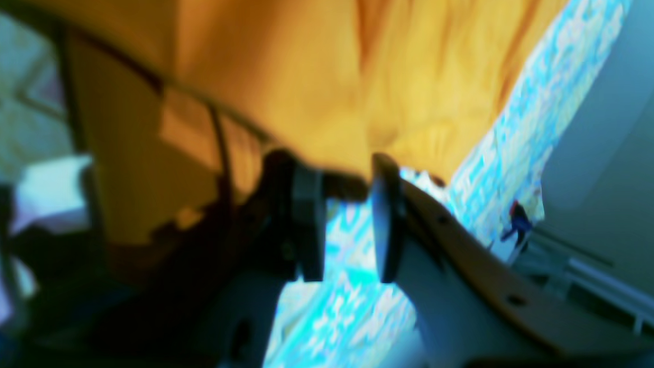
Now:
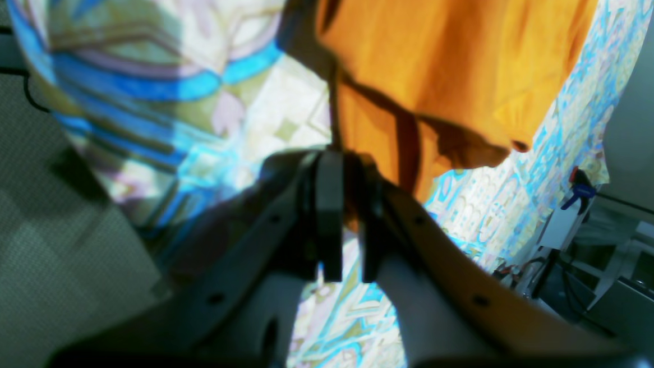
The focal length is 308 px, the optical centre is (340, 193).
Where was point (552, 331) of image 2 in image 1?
on the gripper
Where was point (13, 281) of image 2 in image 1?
out of view
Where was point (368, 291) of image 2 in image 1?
hidden
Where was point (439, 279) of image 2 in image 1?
on the gripper
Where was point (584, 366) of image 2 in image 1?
on the gripper
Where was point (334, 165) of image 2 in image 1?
moved
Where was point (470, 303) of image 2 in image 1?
on the gripper
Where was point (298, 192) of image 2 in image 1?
on the gripper
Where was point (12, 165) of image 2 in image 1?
out of view
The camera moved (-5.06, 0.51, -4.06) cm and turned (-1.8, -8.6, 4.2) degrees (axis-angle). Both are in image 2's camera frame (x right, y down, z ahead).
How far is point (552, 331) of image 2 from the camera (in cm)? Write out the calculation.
Match in image 1: it moves with the camera, so can't triangulate
Depth by eye ≈ 5.3 cm
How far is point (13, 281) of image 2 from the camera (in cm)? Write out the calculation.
Match in image 1: out of view, so can't triangulate
Depth by eye ≈ 67.6 cm
